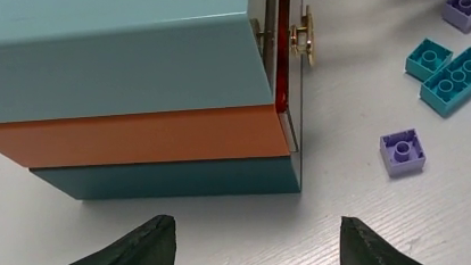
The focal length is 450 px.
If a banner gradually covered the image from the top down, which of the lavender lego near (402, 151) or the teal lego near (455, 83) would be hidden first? The teal lego
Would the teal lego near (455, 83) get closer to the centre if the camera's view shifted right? Yes
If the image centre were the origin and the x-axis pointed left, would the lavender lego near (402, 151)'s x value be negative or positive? Negative
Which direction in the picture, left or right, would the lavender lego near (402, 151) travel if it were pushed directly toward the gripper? Left
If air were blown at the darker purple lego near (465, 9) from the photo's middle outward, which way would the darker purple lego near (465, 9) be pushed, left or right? Right
